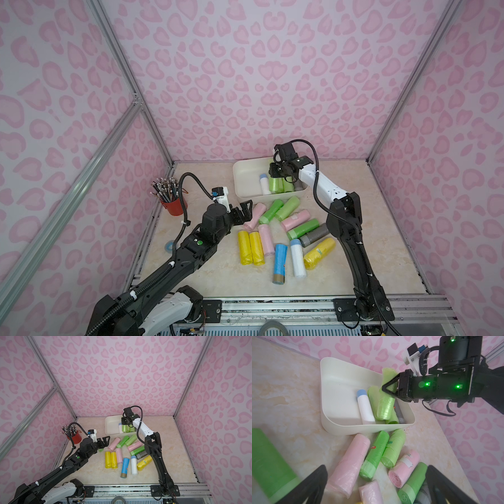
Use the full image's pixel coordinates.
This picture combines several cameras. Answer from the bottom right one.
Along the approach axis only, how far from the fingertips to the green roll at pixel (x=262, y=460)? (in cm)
About 5.9 cm
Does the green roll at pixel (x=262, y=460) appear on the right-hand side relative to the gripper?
Nope
